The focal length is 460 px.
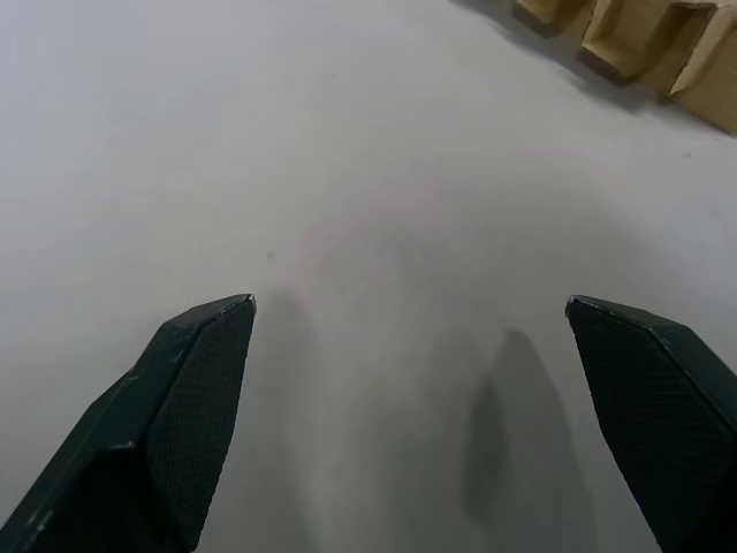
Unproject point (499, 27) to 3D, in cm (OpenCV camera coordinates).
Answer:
(5.9, -11.3, 20.2)

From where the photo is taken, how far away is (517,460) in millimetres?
90

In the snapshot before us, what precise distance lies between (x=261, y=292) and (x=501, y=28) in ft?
0.562

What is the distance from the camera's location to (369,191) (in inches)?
5.14

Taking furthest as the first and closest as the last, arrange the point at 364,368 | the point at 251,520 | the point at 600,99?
the point at 600,99, the point at 364,368, the point at 251,520

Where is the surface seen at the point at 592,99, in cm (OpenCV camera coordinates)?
(8.6, -6.9, 17.2)

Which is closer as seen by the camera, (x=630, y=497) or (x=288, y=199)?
(x=630, y=497)

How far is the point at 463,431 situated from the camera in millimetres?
93

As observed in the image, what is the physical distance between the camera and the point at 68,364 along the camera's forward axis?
9.2 centimetres

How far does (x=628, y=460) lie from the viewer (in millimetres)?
77

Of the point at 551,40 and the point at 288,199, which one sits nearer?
the point at 288,199

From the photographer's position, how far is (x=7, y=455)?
8.0cm

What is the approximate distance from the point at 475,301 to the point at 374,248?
0.096 feet

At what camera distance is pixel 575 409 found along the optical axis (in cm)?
9.7

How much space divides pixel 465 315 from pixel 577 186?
2.51 inches

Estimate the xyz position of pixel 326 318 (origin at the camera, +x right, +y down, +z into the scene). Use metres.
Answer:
(-0.010, 0.010, 0.106)

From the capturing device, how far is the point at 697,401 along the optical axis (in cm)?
6.2

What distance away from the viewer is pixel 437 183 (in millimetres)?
135

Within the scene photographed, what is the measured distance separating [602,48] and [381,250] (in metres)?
0.143

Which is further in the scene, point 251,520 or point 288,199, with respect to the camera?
point 288,199

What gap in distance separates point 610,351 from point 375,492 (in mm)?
52

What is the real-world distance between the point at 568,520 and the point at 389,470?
34 millimetres

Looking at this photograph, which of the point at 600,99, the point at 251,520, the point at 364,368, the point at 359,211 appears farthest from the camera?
the point at 600,99
